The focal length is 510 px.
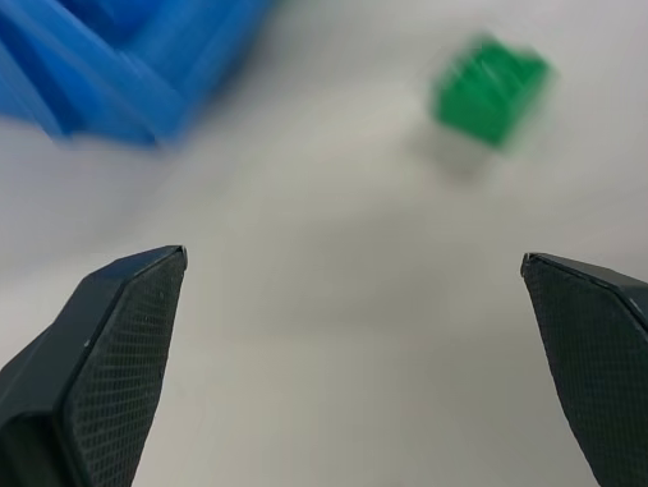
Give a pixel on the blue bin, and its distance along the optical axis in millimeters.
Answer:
[76,41], 168 millimeters

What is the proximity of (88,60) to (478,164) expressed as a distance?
14.4 cm

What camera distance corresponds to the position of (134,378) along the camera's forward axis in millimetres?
75

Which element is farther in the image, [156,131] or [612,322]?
[156,131]

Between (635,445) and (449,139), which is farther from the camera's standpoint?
(449,139)

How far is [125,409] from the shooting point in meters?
0.07

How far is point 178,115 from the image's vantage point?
0.624 ft

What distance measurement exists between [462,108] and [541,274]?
114 mm

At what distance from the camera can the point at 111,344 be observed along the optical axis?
6.7 centimetres

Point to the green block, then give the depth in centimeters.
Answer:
[491,90], 18.7 centimeters

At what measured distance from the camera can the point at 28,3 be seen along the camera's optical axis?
0.531 feet

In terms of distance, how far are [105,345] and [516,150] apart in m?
0.17

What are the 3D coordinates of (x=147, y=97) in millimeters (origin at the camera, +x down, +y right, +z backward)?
(-53, -64, -181)

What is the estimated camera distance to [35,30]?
0.17m

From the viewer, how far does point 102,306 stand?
69 millimetres

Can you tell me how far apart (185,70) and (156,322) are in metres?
0.14

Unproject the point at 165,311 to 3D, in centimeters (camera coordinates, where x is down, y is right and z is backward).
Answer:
(1.2, -2.9, -9.1)

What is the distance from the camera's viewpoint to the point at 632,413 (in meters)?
0.07
